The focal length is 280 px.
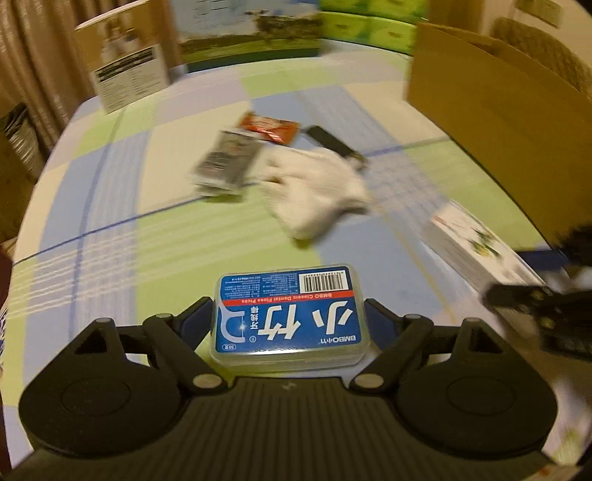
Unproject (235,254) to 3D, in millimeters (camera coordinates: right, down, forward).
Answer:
(-43, 15, 217)

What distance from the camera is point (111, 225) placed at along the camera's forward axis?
24.1 cm

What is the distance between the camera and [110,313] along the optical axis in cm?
18.6

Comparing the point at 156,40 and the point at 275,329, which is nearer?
the point at 275,329

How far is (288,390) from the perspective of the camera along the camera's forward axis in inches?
2.31

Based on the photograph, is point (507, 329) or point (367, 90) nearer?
point (507, 329)

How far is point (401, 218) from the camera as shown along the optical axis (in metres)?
0.231

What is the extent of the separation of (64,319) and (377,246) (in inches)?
11.21

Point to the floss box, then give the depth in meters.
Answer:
(289, 313), 0.133 meters

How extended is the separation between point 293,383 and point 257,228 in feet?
0.585

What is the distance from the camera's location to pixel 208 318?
13.2 centimetres

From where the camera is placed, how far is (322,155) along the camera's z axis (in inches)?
9.74

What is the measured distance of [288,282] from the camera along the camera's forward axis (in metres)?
0.143

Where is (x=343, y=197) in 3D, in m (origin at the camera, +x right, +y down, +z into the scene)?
(0.043, -0.030, 0.217)

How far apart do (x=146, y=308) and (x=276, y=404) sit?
0.576ft

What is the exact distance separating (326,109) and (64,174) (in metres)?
0.396

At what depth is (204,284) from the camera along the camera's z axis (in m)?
0.202
